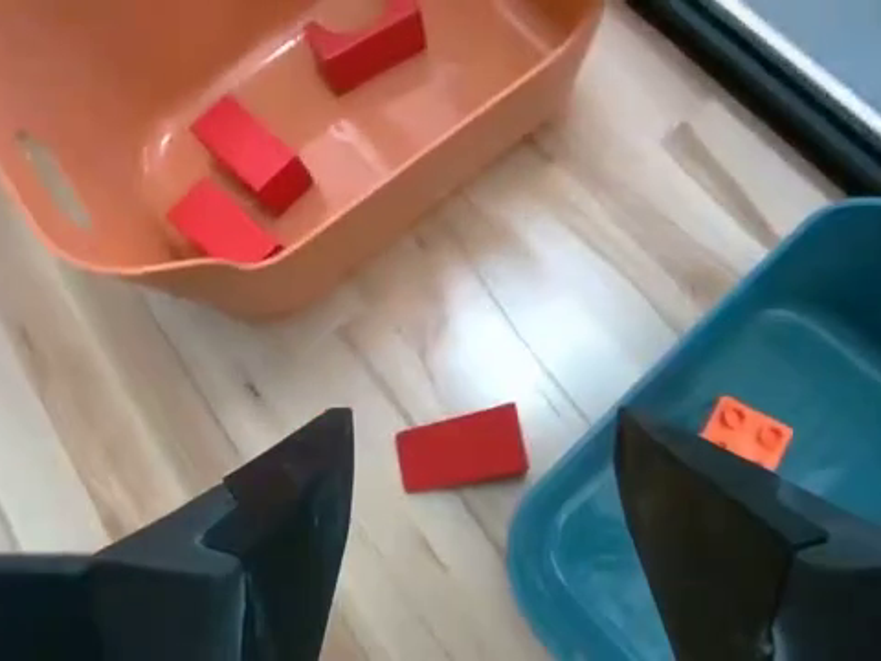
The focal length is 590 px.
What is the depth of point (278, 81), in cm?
35.3
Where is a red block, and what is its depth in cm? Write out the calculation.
Position in the image: (465, 450)
Edges: (455, 418), (467, 483)
Size in pixels = sqrt((467 - 455)^2 + (483 - 418)^2) = 66 px
True size ≈ 3.1 cm
Distance from the camera = focal length * true size / size in pixels = 590 * 3.1 / 66 = 27.7 cm
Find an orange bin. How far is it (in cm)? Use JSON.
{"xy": [87, 79], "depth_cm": 31.6}
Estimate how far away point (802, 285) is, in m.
0.264
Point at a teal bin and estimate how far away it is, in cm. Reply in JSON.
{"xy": [848, 340], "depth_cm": 27.0}
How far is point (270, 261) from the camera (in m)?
0.237
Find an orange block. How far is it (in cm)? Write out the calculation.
Position in the image: (742, 430)
Edges: (711, 415), (783, 451)
Size in pixels = sqrt((783 - 711)^2 + (451 - 415)^2) = 80 px
True size ≈ 3.2 cm
Distance from the camera = focal length * true size / size in pixels = 590 * 3.2 / 80 = 23.6 cm
